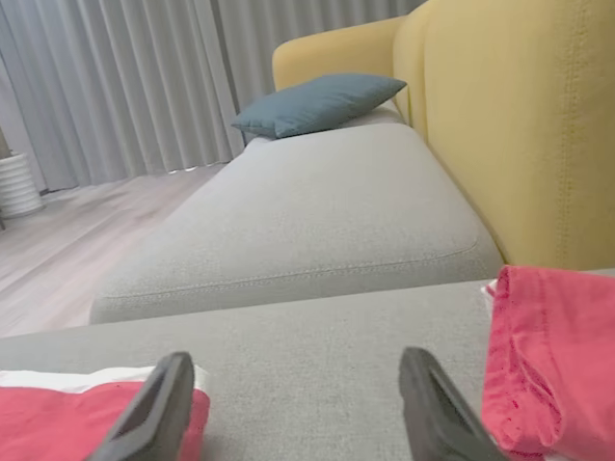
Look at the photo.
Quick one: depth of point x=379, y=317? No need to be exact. Approximately 39 centimeters.
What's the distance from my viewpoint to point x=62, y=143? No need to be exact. Its depth is about 403 centimeters.
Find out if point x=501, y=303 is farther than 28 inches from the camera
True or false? False.
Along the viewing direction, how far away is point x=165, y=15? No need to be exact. Approximately 371 centimeters.
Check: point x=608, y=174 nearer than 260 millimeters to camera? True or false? False.
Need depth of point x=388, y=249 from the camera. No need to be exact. About 64 centimeters from the camera.
